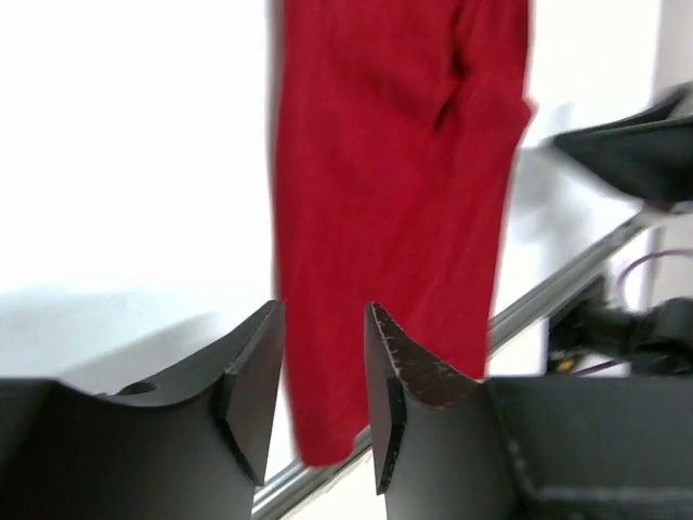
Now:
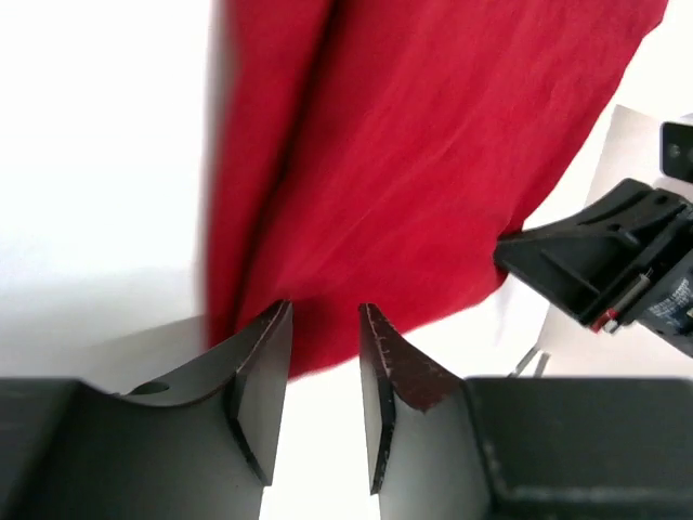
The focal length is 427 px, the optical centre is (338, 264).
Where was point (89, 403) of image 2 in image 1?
on the gripper
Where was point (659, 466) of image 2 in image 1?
on the gripper
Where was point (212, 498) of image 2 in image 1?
on the gripper
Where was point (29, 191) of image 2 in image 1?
out of view
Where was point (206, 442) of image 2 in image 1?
on the gripper
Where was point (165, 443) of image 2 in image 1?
on the gripper
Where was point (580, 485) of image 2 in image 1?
on the gripper
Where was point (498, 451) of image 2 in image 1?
on the gripper
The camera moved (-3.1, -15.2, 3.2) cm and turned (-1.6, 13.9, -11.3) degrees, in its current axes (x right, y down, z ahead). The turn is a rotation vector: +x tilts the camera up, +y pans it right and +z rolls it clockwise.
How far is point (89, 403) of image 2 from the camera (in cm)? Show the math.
Match in image 1: it moves with the camera, so can't triangulate
Estimated depth ≈ 4.0 cm
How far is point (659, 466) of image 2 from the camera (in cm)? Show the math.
Match in image 1: it moves with the camera, so can't triangulate
Estimated depth ≈ 3.0 cm
